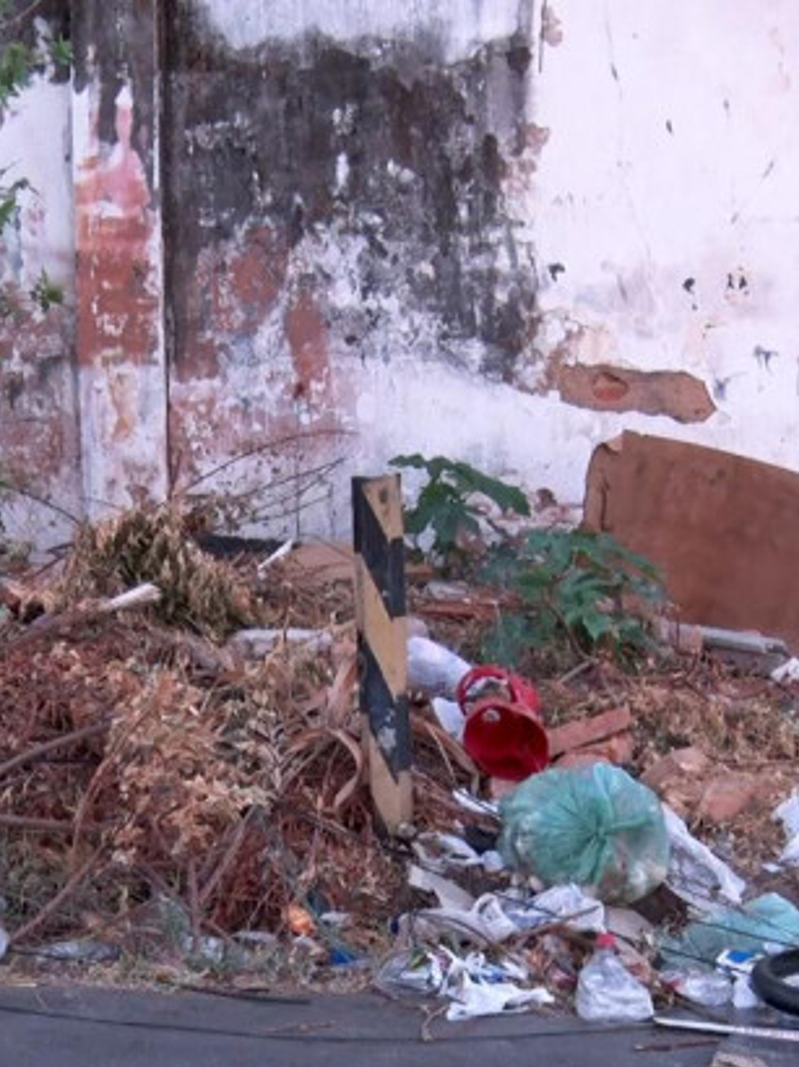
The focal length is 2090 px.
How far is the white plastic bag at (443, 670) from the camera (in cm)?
760.5
